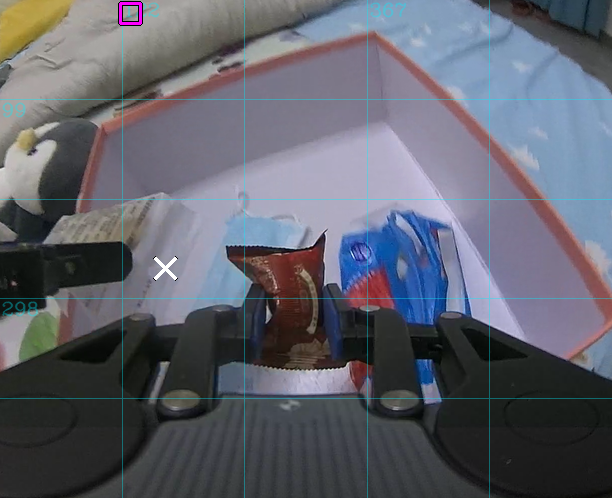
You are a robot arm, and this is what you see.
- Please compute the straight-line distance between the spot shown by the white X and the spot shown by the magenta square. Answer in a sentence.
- Between the spot shown by the white X and the spot shown by the magenta square, the distance is 79.8 cm.
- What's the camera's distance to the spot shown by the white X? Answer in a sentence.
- The spot shown by the white X lies at roughly 18.5 cm from the camera.
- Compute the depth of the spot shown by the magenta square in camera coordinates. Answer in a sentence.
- The camera sees the spot shown by the magenta square at a depth of 66.5 cm.
